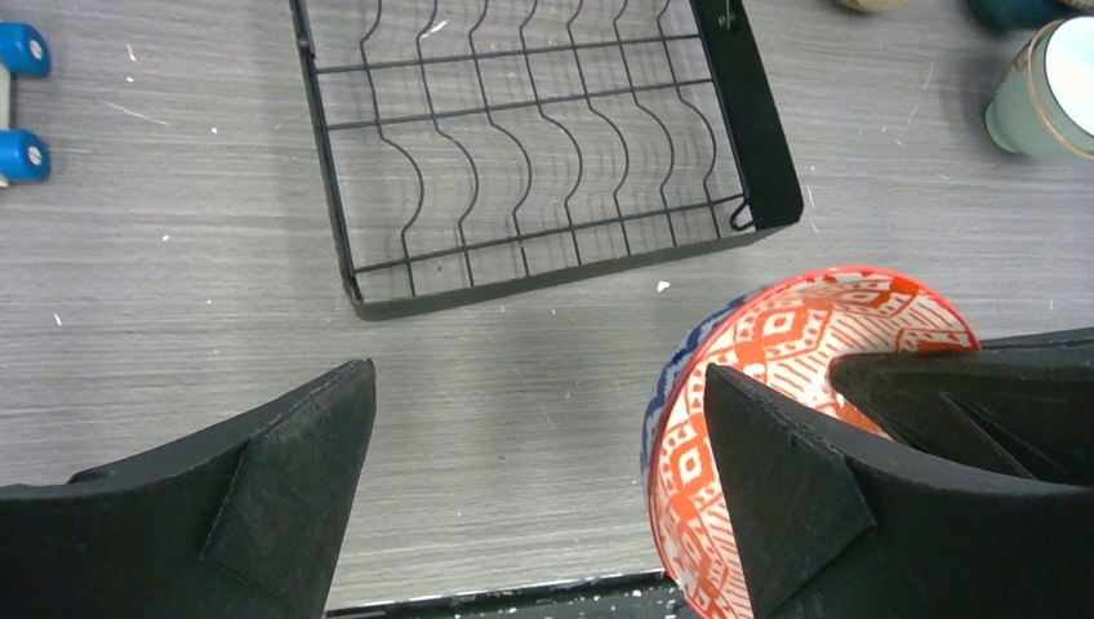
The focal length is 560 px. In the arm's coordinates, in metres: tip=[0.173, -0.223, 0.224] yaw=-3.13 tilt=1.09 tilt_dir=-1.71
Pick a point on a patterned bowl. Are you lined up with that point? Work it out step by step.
Patterned bowl: pixel (845, 310)
Going straight down, the gripper lands at: (447, 406)
Gap right in the image ≈ 0.105 m
Gap up in the image ≈ 0.025 m
Image right, in the arm's axes = (cos(yaw), sin(yaw)) = (cos(-3.13), sin(-3.13)) = (-1.000, -0.012)
Image up, in the arm's axes = (-sin(yaw), cos(yaw)) = (0.012, -1.000)
Move = gap right × image right + gap up × image up = 0.105 × (-1.000, -0.012) + 0.025 × (0.012, -1.000) = (-0.105, -0.026) m
Goal = tip + move = (0.173, -0.223) + (-0.105, -0.026) = (0.068, -0.249) m
Distance to move = √((-0.105)² + (-0.026)²) = 0.108 m
Lined up (within 0.02 m)? 0.108 ≥ 0.02, so no
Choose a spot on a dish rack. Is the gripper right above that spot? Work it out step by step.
Dish rack: pixel (552, 141)
Going straight down, the gripper lands at: (447, 406)
Gap right in the image ≈ 0.066 m
Gap up in the image ≈ 0.185 m
Image right, in the arm's axes = (cos(yaw), sin(yaw)) = (cos(-3.13), sin(-3.13)) = (-1.000, -0.012)
Image up, in the arm's axes = (-sin(yaw), cos(yaw)) = (0.012, -1.000)
Move = gap right × image right + gap up × image up = 0.066 × (-1.000, -0.012) + 0.185 × (0.012, -1.000) = (-0.064, -0.186) m
Goal = tip + move = (0.173, -0.223) + (-0.064, -0.186) = (0.109, -0.409) m
Distance to move = √((-0.064)² + (-0.186)²) = 0.197 m
Lined up (within 0.02 m)? 0.197 ≥ 0.02, so no
